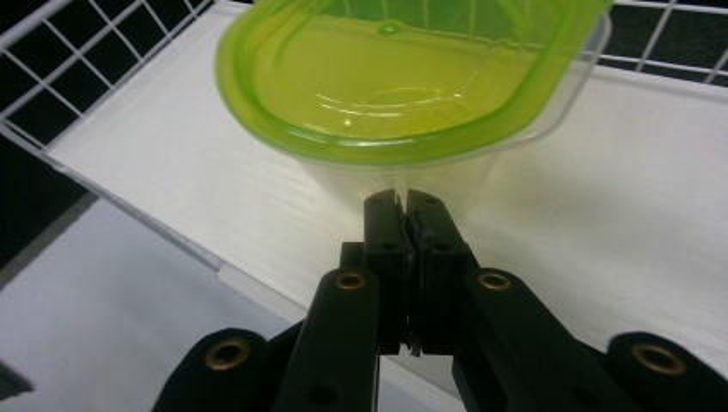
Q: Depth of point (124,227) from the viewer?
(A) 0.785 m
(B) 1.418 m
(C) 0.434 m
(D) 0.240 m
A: C
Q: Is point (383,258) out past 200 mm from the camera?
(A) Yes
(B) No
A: B
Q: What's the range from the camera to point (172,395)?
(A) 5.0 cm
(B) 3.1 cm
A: A
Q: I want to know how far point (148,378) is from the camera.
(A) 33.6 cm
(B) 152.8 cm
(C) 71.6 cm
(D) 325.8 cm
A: A
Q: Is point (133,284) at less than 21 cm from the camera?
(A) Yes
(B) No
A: B
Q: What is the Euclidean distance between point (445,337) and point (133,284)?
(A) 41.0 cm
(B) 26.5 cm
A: A
